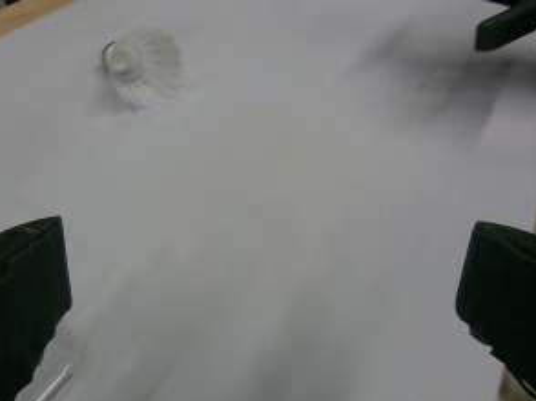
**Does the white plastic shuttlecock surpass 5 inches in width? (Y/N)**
N

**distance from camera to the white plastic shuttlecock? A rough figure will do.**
The camera sees the white plastic shuttlecock at a depth of 14 inches.

